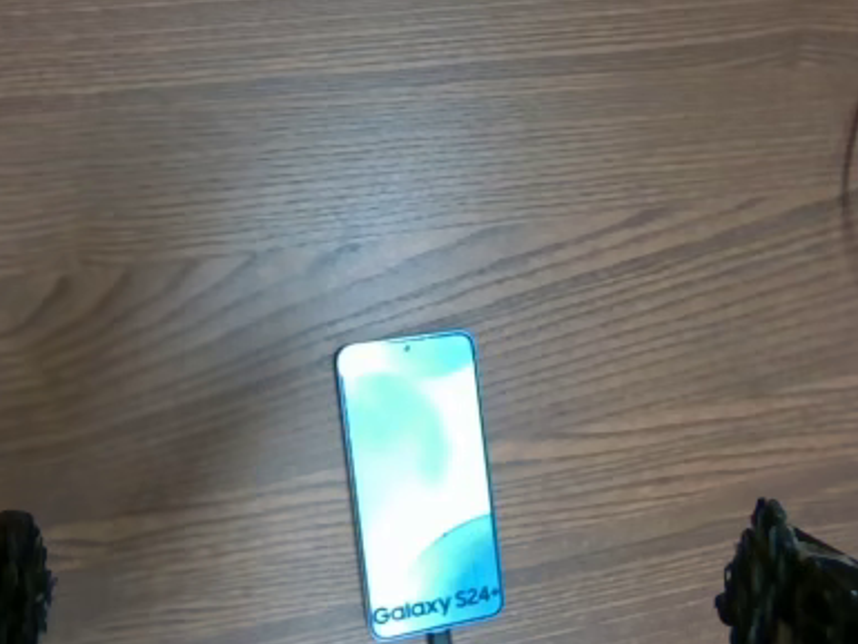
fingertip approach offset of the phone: 8.9 inches
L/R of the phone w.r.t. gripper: Right
